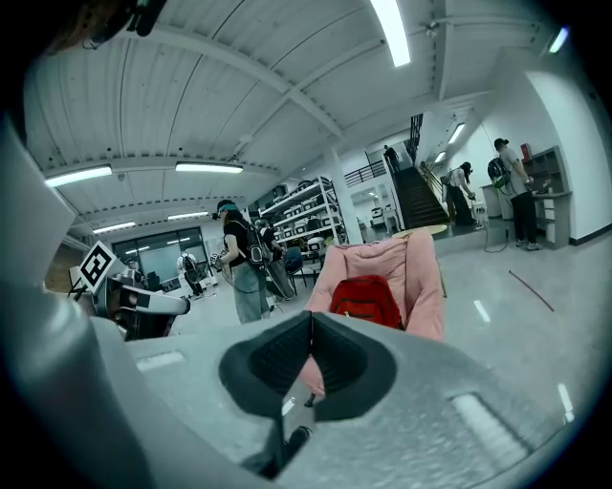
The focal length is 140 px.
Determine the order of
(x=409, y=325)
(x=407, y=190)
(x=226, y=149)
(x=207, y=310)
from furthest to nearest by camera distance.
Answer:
1. (x=407, y=190)
2. (x=207, y=310)
3. (x=226, y=149)
4. (x=409, y=325)

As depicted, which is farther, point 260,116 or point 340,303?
point 260,116

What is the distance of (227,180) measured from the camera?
339.4 cm

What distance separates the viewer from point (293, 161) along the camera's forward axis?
3395 millimetres

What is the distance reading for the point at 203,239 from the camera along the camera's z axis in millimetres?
4774

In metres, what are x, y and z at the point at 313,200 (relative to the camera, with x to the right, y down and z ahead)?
(0.092, -0.890, 2.963)

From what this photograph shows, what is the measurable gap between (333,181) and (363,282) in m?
2.748

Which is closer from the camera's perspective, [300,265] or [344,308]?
[344,308]

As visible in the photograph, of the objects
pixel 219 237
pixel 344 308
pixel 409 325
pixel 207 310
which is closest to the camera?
pixel 409 325

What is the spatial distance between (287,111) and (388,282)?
2.627m

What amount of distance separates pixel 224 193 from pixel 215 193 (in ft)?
0.937

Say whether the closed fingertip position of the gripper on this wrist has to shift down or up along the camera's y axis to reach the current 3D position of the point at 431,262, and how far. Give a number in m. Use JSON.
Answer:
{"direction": "down", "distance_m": 0.032}

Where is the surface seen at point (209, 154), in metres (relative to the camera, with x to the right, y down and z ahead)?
(-1.828, -1.636, 2.131)

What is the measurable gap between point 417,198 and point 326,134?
140.53 inches

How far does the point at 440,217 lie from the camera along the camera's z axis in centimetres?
339.0

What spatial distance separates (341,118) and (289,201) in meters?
2.056

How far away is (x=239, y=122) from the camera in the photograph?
1.707 m

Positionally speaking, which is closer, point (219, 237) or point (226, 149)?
point (226, 149)

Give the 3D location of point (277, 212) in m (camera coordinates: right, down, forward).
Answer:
(-0.813, -0.789, 3.713)

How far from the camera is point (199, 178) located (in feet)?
9.000

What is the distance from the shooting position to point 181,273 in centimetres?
407.8

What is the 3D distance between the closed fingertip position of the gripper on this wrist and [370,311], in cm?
61.9

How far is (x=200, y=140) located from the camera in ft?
5.639

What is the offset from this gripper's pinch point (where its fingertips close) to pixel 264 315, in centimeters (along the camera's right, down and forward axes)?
(-50.1, 78.7, 141.3)

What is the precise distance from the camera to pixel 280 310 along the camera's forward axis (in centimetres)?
208.1

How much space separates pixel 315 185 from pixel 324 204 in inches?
17.13

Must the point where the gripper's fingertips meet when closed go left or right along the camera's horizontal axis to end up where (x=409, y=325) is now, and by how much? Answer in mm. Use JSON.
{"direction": "right", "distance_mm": 380}
